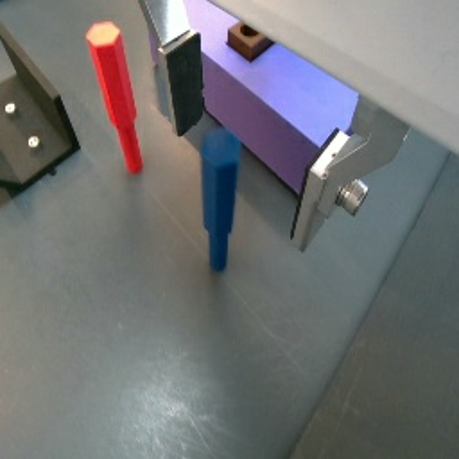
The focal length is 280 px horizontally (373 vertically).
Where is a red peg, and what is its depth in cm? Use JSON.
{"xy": [104, 38], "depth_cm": 18.6}
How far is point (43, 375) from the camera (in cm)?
19.2
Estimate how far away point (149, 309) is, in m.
0.214
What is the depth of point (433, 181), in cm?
28.0
